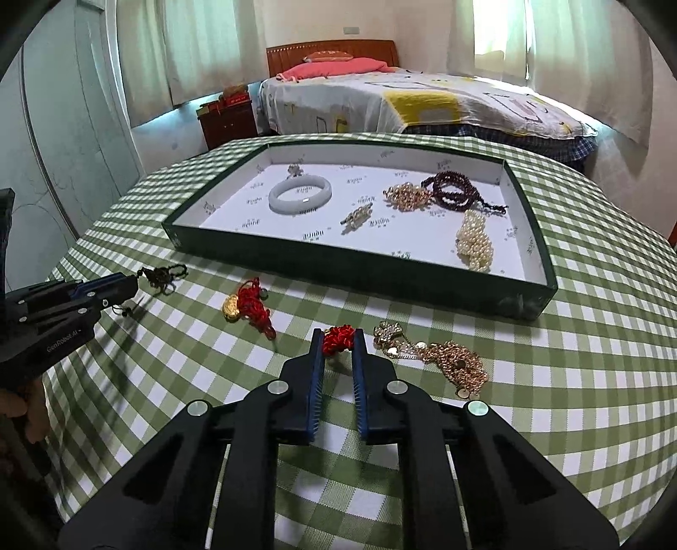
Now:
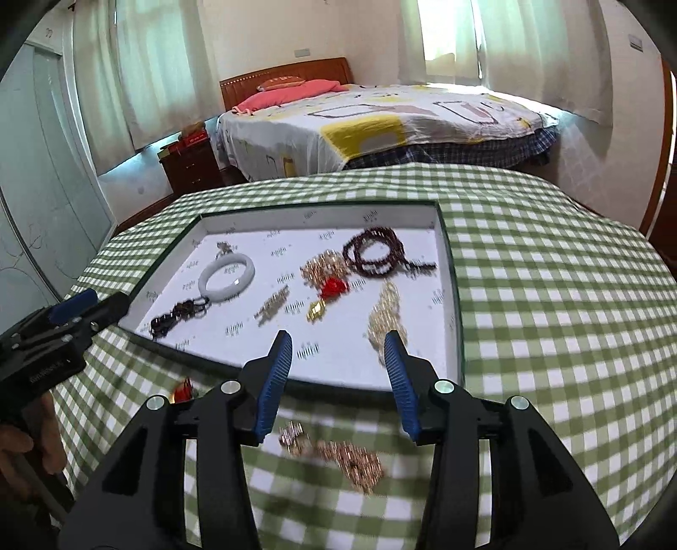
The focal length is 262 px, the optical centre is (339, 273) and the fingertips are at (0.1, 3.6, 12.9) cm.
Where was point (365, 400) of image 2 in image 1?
[464, 303]
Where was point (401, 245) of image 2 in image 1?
[475, 189]
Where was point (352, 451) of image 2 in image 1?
[457, 351]
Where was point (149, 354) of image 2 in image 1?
[202, 261]
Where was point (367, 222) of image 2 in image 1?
[439, 169]
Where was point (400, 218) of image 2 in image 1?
[470, 170]
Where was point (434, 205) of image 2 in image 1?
[502, 163]
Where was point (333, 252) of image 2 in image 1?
[413, 185]
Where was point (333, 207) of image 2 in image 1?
[410, 149]
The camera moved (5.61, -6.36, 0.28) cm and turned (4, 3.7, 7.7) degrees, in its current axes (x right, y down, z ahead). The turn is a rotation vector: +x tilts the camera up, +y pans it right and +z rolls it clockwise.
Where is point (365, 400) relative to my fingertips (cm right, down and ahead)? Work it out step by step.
In image 1: (464, 303)
Lens distortion: too large to triangulate
Depth by eye ≈ 15.4 cm
Right of the camera ≈ 1.7 cm
Down from the camera ≈ 8.2 cm
Offset = (right, down, depth) − fingertips = (1.7, 8.2, 15.4) − (0.1, 3.6, 12.9) = (1.6, 4.6, 2.5) cm
Between the fingers? no
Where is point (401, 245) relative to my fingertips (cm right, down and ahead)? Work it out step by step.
In image 1: (475, 189)
Lens distortion: too large to triangulate
Depth by eye ≈ 25.6 cm
Right of the camera ≈ 6.3 cm
Down from the camera ≈ -2.8 cm
Offset = (right, down, depth) − fingertips = (6.3, -2.8, 25.6) − (0.1, 3.6, 12.9) = (6.2, -6.4, 12.7) cm
Between the fingers? no
